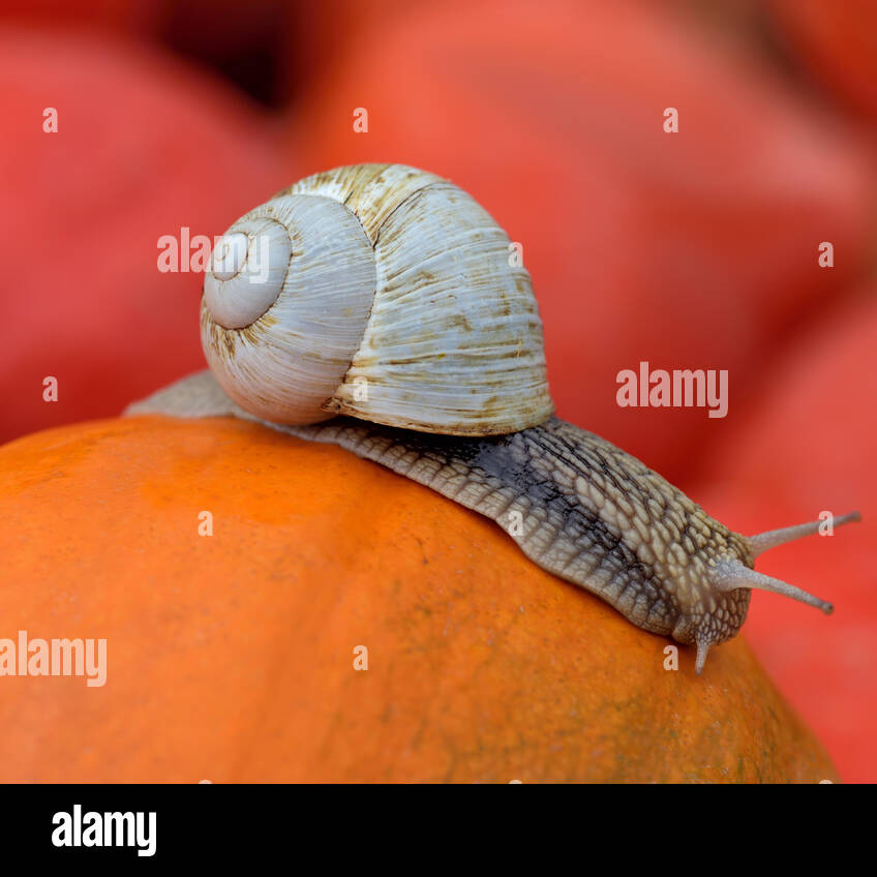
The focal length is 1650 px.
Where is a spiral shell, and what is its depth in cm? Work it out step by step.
Location: (375, 307)
Opposite edges: (209, 272), (542, 344)
Size in pixels = sqrt((542 - 209)^2 + (344 - 272)^2) = 341 px
Real size: about 3.9 cm
Distance from the camera = focal length * real size / size in pixels = 1650 * 3.9 / 341 = 18.9 cm
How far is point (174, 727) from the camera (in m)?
0.162
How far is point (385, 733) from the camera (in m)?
0.166
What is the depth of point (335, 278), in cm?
18.8
